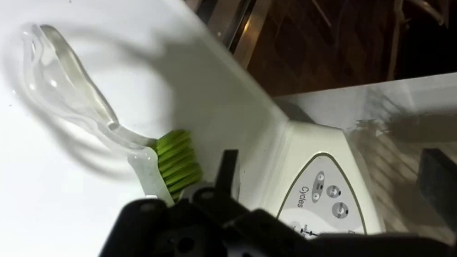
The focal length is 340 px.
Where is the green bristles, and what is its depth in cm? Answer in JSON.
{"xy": [176, 163], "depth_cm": 37.2}
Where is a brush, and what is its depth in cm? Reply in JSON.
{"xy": [126, 141], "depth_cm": 33.6}
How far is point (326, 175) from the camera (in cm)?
48.3
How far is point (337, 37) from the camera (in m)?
2.711
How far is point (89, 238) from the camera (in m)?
0.300
